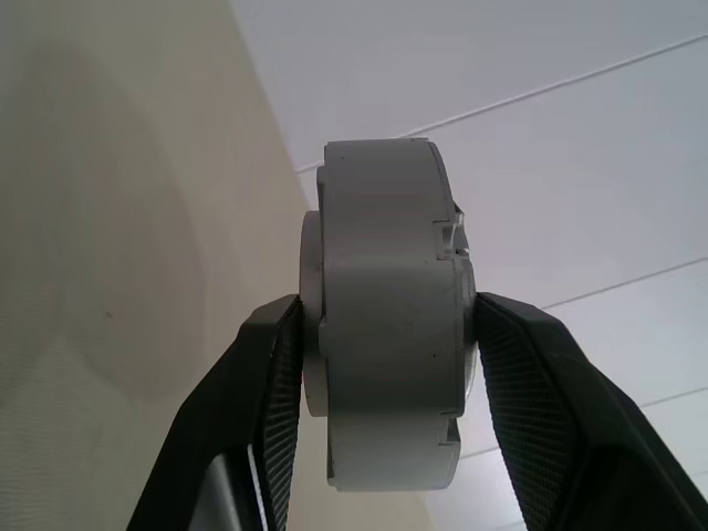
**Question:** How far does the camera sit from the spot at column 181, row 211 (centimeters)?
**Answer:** About 22.5 cm.

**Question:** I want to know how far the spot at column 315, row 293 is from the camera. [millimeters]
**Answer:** About 96 mm.

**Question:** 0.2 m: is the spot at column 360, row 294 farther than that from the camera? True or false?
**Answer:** False.

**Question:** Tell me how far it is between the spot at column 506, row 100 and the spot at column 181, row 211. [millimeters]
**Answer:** About 485 mm.

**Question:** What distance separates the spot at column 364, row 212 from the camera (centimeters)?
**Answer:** About 9.9 cm.

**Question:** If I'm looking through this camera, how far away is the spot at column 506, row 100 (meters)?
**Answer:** About 0.568 m.

